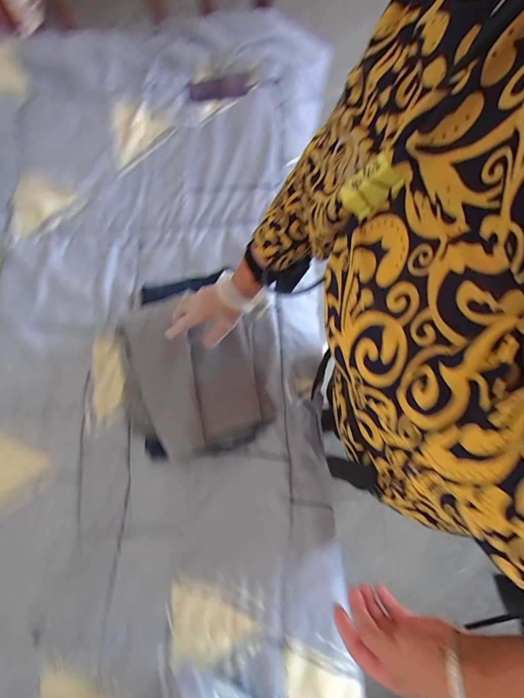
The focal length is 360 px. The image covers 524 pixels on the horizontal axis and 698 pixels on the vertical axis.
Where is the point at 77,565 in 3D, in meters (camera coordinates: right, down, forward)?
(-0.339, 0.398, 0.653)

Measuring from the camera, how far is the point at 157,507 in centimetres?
65.5

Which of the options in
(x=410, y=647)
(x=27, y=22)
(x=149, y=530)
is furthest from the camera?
(x=27, y=22)

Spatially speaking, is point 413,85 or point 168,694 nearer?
point 413,85

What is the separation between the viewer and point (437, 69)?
179 mm

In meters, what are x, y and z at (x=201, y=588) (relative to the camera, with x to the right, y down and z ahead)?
(-0.106, 0.425, 0.630)

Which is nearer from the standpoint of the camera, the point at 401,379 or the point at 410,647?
the point at 401,379

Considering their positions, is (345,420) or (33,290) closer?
(345,420)

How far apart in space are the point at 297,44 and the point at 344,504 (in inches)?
54.08

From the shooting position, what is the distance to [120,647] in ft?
1.995

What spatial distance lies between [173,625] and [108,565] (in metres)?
0.154

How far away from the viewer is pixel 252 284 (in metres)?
0.540

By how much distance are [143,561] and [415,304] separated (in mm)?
665

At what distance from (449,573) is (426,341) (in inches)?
50.90

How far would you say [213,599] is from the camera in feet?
2.052

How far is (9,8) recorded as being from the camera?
145.7cm

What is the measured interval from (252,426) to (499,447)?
526 millimetres

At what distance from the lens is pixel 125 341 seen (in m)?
0.709

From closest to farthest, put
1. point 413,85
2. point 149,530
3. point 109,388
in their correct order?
point 413,85 → point 149,530 → point 109,388

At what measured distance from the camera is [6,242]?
77.8cm

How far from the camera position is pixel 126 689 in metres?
0.585

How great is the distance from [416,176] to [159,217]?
731 millimetres

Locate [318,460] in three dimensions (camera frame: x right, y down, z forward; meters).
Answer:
(0.113, 0.221, 0.702)
